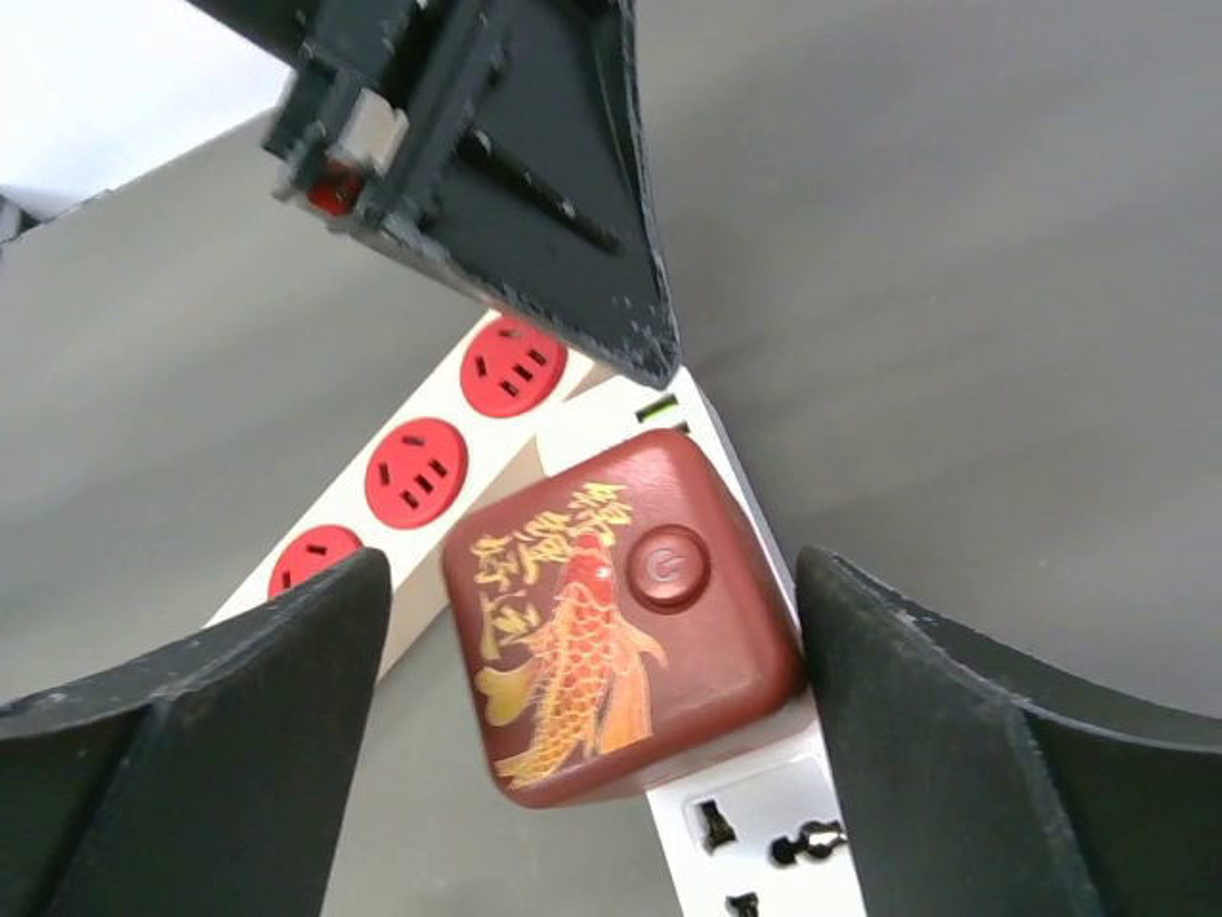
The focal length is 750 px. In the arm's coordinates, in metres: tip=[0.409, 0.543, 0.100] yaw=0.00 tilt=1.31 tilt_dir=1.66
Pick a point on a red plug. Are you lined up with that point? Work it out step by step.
Red plug: at (615, 660)
Where the gripper would land if it went straight down: (592, 566)
Offset right in the picture ≈ 0.009 m
Offset up in the picture ≈ -0.021 m
Picture right, in the arm's axes = (cos(yaw), sin(yaw)) = (cos(0.00), sin(0.00)) = (1.000, 0.000)
Picture up, in the arm's axes = (-sin(yaw), cos(yaw)) = (0.000, 1.000)
Move = offset right × picture right + offset up × picture up = 0.009 × (1.000, 0.000) + (-0.021) × (0.000, 1.000) = (0.009, -0.021) m
New position = tip + move = (0.409, 0.543) + (0.009, -0.021) = (0.418, 0.522) m
Distance to move = √(0.009² + (-0.021)²) = 0.023 m
Lined up (within 0.02 m)? 0.023 ≥ 0.02, so no
